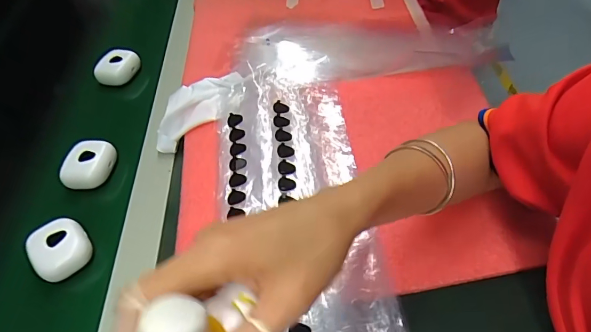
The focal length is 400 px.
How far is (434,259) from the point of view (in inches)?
13.30

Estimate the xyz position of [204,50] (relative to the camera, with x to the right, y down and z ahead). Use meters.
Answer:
(-0.132, -0.170, 0.605)

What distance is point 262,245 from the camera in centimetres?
18.6

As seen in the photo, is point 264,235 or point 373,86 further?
point 373,86

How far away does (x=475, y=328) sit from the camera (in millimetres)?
303

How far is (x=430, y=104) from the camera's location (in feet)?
1.48

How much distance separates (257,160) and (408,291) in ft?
0.63

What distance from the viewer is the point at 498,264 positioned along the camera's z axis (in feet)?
1.07

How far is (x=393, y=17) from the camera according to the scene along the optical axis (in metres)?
0.57

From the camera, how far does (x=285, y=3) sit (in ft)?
2.04

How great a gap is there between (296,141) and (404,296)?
0.19m

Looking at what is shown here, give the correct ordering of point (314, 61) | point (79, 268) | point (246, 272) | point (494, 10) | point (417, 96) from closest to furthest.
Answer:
point (246, 272), point (79, 268), point (417, 96), point (314, 61), point (494, 10)

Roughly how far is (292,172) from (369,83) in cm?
15.9

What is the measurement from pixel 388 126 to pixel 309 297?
295mm

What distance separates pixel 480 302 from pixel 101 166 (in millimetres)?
406

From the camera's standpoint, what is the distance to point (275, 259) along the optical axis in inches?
7.26

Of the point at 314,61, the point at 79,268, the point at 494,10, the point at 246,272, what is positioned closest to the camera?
the point at 246,272

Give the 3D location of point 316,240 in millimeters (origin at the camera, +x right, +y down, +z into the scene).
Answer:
(11, 36, 191)

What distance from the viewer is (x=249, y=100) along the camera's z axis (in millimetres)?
456

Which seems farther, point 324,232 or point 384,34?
point 384,34

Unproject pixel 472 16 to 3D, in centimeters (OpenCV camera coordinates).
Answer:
(32.2, -27.1, 69.1)

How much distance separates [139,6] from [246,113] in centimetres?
123.5

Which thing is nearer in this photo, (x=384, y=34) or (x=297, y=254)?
(x=297, y=254)
